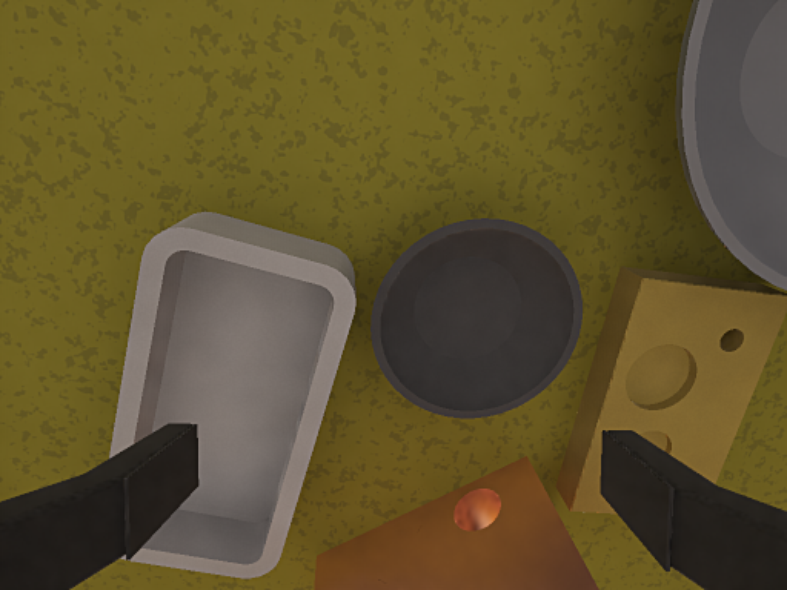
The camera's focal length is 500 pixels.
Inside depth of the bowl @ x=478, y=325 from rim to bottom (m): 0.017
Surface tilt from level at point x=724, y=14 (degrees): 35
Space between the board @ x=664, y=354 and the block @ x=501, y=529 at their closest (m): 0.006
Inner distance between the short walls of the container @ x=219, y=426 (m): 0.125
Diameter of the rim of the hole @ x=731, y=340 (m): 0.010
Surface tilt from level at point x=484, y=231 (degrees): 53
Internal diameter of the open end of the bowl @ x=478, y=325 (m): 0.074
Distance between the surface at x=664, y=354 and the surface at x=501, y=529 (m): 0.101
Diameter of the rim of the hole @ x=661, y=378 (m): 0.031
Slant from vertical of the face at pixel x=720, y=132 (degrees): 58
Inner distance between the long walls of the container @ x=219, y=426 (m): 0.057
